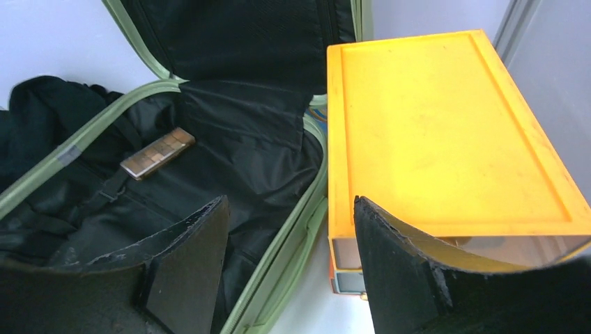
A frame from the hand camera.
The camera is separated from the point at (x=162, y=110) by 569 mm.
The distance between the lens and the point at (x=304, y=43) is 393 mm.
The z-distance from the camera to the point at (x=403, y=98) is 271 mm.
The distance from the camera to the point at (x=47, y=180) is 465 mm.
